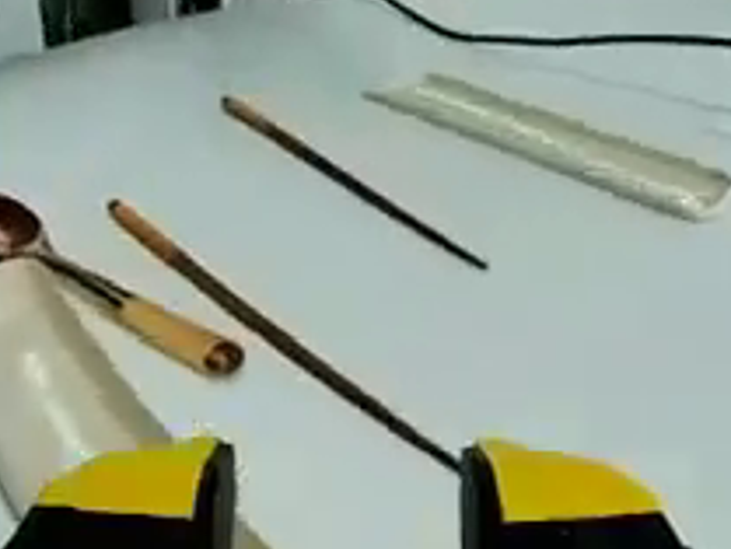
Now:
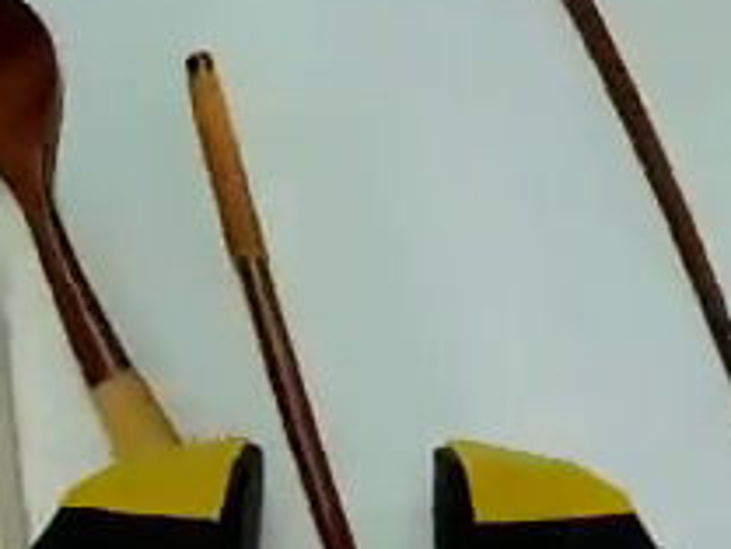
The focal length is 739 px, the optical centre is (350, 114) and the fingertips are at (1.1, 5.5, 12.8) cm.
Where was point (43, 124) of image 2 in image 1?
[44, 233]
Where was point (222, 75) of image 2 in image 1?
[129, 205]
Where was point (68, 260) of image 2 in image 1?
[83, 273]
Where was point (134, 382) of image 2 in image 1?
[149, 299]
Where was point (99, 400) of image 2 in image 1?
[134, 309]
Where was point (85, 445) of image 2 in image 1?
[132, 347]
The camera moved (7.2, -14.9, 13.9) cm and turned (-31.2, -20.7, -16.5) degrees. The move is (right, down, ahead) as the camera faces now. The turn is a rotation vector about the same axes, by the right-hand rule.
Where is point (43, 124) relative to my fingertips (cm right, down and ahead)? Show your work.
Same point in image 1: (44, 233)
Lens distortion: significant, but it mostly cancels in the depth
Without the rotation = (44, 233) rotated by (31.2, 20.7, 16.5) degrees = (356, -234)
Disparity in y = -234 − 124 = -358 px
Pixels from centre = -234 − 114 = -348 px
Depth = (focal length × move down − pixels from centre × move ahead) ÷ disparity = (739 × (-14.9) − (-348) × 13.9) ÷ (-358) = (-11011.1 − (-4837.2)) ÷ (-358) = -6173.9 ÷ (-358) = 17.2 cm
Right of the camera ≈ -7.6 cm
Down from the camera ≈ 0.2 cm
Offset = (right, down, depth) − fingertips = (-7.6, 0.2, 17.2) − (1.1, 5.5, 12.8) = (-8.7, -5.3, 4.4) cm
If I closed now, would that point be between the fingertips? no
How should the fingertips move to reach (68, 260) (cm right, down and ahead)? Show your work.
Same point in image 1: (83, 273)
Lens distortion: significant, but it mostly cancels in the depth
Without the rotation = (83, 273) rotated by (31.2, 20.7, 16.5) degrees = (383, -182)
Disparity in y = -182 − 260 = -442 px
Pixels from centre = -182 − 114 = -296 px
Depth = (focal length × move down − pixels from centre × move ahead) ÷ disparity = (739 × (-14.9) − (-296) × 13.9) ÷ (-442) = (-11011.1 − (-4114.4)) ÷ (-442) = -6896.7 ÷ (-442) = 15.6 cm
Right of the camera ≈ -6.4 cm
Down from the camera ≈ 3.3 cm
Offset = (right, down, depth) − fingertips = (-6.4, 3.3, 15.6) − (1.1, 5.5, 12.8) = (-7.5, -2.2, 2.8) cm
If I closed now, would that point be between the fingertips? no
